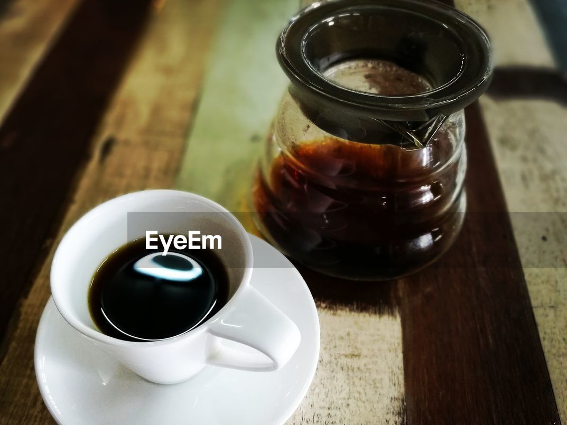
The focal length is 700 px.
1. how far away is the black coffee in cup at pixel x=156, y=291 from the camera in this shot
Around 33.8 cm.
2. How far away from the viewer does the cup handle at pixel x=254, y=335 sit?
Looks like 27.7 cm.
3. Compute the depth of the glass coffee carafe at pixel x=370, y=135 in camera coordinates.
Roughly 32.5 cm from the viewpoint.
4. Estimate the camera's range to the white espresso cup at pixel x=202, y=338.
28.6 cm or so.
